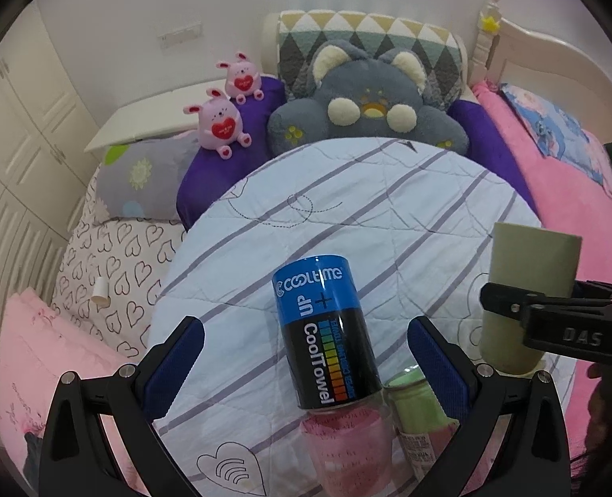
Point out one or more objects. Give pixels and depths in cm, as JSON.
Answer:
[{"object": "blue-and-black CoolTowel canister", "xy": [325, 336], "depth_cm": 15.1}, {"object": "striped quilt", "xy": [389, 208], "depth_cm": 26.2}]

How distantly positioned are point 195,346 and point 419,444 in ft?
0.55

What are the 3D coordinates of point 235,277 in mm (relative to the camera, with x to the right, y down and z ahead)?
(-69, 28, 235)

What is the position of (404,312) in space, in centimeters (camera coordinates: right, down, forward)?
(9.3, 6.0, 21.3)

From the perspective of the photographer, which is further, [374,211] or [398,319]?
[374,211]

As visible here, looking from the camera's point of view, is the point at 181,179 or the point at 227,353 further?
the point at 181,179

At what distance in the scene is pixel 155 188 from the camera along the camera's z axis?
0.73 m

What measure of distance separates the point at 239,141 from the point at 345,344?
50.7 centimetres

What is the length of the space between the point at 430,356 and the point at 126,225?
3.500 ft

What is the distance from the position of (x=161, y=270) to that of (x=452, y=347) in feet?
2.71

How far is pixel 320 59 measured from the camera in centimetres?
59.3

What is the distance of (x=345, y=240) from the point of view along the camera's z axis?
247 millimetres

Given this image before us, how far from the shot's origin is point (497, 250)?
0.424ft

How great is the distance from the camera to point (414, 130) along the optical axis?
634 mm

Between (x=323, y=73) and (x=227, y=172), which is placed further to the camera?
(x=323, y=73)

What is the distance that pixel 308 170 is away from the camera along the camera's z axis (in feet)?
0.95

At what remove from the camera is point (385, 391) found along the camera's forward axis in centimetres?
15.0

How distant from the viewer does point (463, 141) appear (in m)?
0.57
